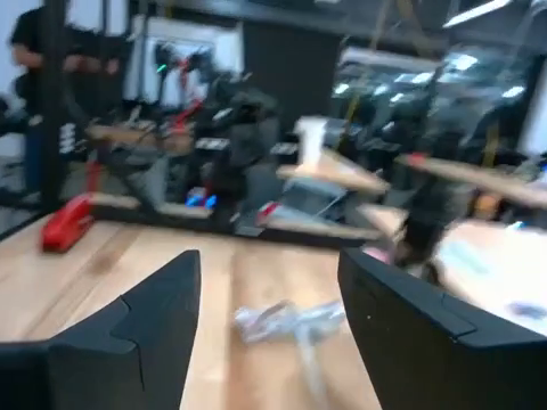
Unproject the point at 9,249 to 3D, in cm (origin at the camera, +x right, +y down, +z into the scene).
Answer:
(-42.4, 7.3, 56.3)

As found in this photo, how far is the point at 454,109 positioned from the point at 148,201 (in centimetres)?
423.4

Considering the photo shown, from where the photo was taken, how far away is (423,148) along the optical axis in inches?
169.25

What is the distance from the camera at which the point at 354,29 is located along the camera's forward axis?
3954mm

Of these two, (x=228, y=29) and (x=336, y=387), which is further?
(x=228, y=29)

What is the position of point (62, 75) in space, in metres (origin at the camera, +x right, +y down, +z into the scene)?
(-0.399, -0.244, 0.667)

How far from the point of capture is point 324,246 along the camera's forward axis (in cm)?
82.2

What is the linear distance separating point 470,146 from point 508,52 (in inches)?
41.74

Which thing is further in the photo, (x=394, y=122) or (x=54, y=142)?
(x=394, y=122)

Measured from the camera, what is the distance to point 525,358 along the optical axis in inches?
1.98

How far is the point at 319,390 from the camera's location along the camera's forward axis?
38.7cm

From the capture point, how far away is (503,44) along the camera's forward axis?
13.435 ft

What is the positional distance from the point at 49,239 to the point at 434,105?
435.4 centimetres

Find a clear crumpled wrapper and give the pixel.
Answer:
[290, 319]

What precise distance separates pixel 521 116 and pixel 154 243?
4.553 metres

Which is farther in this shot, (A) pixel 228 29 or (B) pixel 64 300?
(A) pixel 228 29

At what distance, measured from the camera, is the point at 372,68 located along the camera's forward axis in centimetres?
407.8

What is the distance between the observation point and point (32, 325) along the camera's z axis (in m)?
0.401
